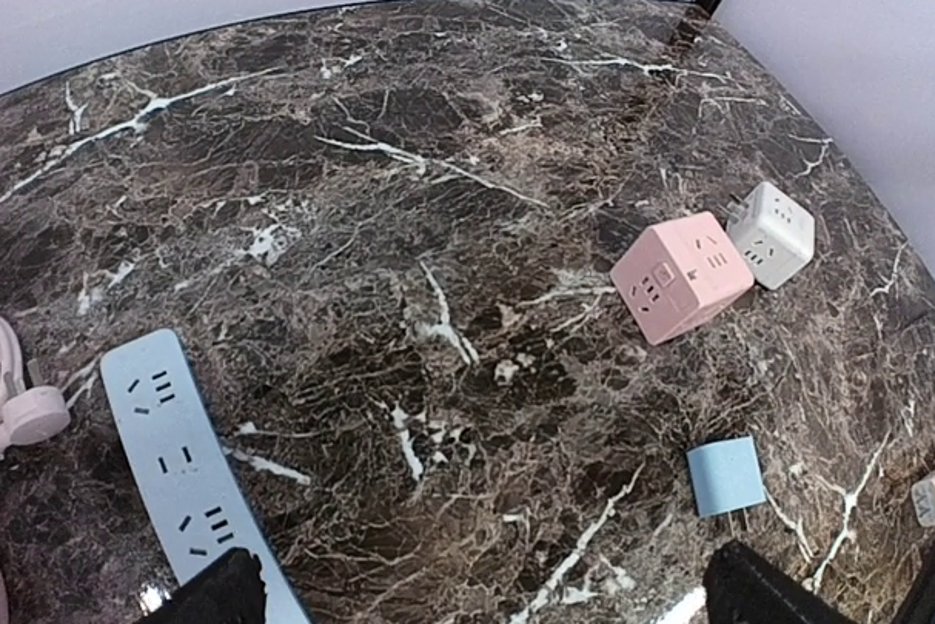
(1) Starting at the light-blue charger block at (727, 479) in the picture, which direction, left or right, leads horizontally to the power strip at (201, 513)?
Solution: left
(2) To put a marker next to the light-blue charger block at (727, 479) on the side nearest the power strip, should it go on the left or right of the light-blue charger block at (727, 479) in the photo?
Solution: left
